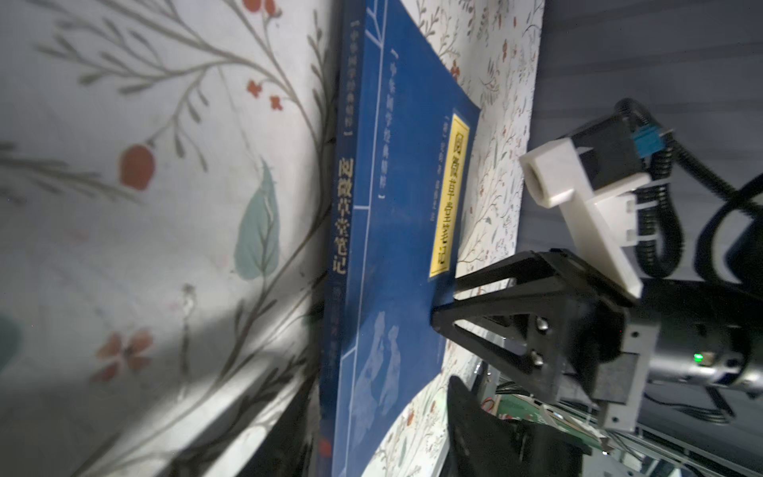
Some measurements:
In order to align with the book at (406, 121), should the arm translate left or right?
right
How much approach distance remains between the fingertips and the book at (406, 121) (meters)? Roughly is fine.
~0.06 m
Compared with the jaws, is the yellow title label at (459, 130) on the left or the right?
right
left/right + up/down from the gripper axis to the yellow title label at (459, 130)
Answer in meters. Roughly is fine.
right 0.05 m, up 0.07 m
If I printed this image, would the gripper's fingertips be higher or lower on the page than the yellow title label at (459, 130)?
lower
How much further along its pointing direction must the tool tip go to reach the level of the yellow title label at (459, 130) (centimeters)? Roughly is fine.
~11 cm
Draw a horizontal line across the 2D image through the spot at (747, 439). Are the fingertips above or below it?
above
